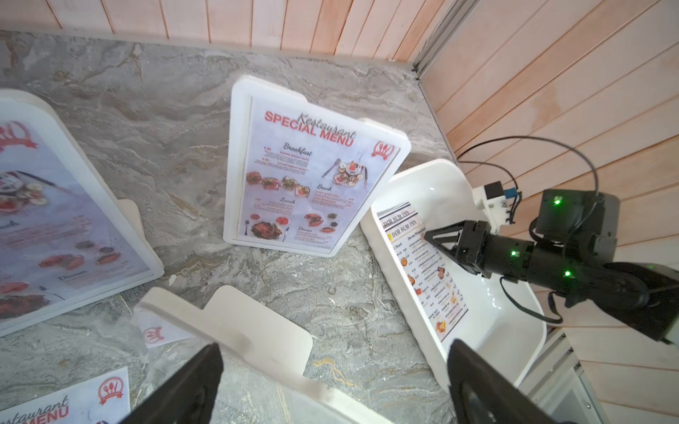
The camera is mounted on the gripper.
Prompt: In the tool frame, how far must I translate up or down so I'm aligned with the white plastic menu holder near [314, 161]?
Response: Move 2.7 centimetres up.

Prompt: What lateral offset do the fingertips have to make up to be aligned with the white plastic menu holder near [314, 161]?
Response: Close to 1.9 centimetres left.

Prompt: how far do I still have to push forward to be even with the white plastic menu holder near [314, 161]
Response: 17.2 centimetres or so.

